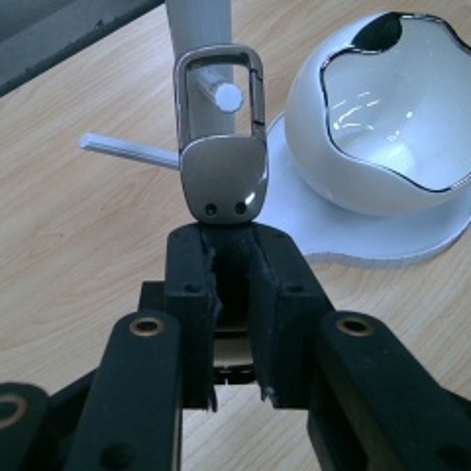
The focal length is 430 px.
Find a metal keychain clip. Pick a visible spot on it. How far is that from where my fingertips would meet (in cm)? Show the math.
Where the fingertips would meet: pixel (219, 264), depth: about 11.4 cm
Metal keychain clip: pixel (224, 173), depth: about 11.6 cm
Forward = object depth - fingertip depth = 11.6 - 11.4 = 0.2 cm
Right of the fingertips: about 0.2 cm
Down from the fingertips: about -2.4 cm
Total distance = sqrt(forward^2 + right^2 + down^2) = sqrt(0.2^2 + 0.2^2 + (-2.4)^2) = 2.4 cm
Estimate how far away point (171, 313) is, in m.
0.080
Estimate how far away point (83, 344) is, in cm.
30.2
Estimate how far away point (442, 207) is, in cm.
31.0
